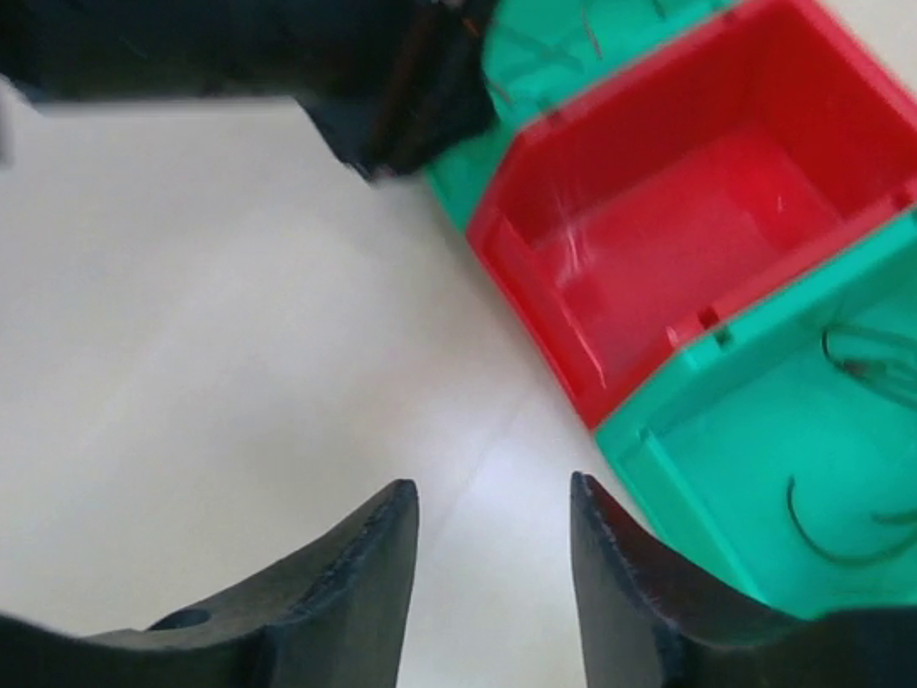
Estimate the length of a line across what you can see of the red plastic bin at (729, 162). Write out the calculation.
Actual size: about 18.1 cm
Edge pixels: (516, 308), (876, 60)
Apparent size = sqrt((876 - 516)^2 + (308 - 60)^2) = 437 px
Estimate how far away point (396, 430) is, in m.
0.34
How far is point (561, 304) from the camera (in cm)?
29.7
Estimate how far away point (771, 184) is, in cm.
34.4
